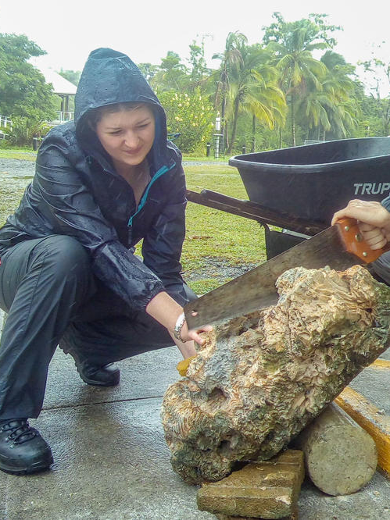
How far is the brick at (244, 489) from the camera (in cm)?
191.9
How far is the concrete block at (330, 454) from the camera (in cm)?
208.2
